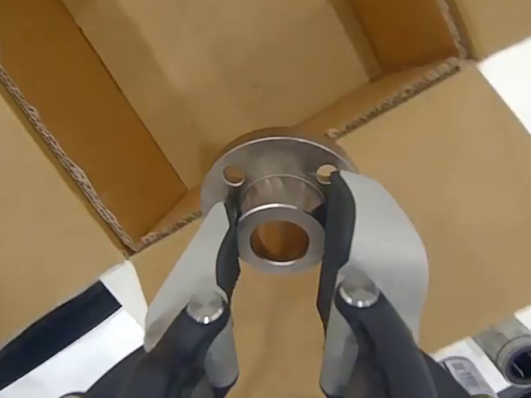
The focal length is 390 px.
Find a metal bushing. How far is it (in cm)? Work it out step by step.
Location: (269, 174)
Edges: (247, 261), (294, 132)
Apparent size = sqrt((294 - 247)^2 + (261 - 132)^2) = 137 px
Real size ≈ 4.6 cm
Depth = focal length * real size / apparent size = 390 * 4.6 / 137 = 13.1 cm
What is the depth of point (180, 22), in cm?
34.3
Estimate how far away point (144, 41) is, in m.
0.347
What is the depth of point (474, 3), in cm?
19.3
